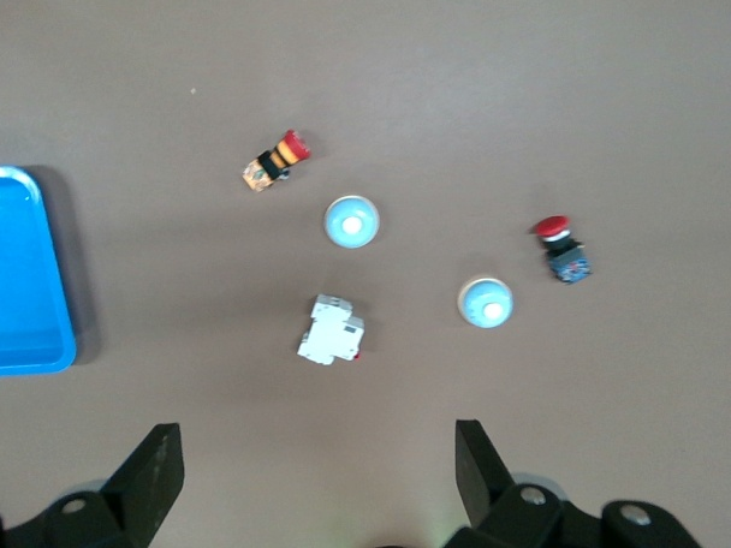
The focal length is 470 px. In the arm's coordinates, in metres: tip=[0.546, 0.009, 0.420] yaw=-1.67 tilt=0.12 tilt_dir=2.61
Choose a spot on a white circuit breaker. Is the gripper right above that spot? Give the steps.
White circuit breaker: at (334, 337)
Where the gripper would land: (352, 239)
Offset right in the image ≈ -0.023 m
Offset up in the image ≈ -0.121 m
Image right, in the arm's axes = (cos(yaw), sin(yaw)) = (cos(-1.67), sin(-1.67)) = (-0.099, -0.995)
Image up, in the arm's axes = (-sin(yaw), cos(yaw)) = (0.995, -0.099)
Move = offset right · image right + offset up · image up = -0.023 · (-0.099, -0.995) + (-0.121) · (0.995, -0.099) = (-0.118, 0.035) m
Goal = tip + move = (0.546, 0.009) + (-0.118, 0.035) = (0.428, 0.044) m
Length of the move = √((-0.118)² + 0.035²) = 0.123 m
Lined up (within 0.02 m)? 0.123 ≥ 0.02, so no
